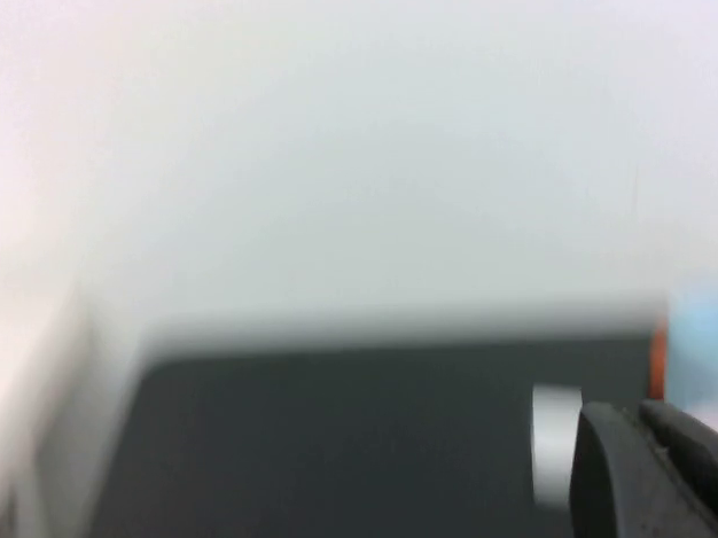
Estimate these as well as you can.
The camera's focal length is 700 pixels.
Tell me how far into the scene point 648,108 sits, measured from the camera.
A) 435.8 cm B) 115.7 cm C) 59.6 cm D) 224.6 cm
C)

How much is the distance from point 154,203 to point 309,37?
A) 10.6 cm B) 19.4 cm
B)

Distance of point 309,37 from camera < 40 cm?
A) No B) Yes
A)

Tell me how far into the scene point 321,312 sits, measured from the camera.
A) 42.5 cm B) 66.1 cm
B)

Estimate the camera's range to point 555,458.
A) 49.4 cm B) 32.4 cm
A)

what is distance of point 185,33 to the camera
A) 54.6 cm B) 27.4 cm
A)

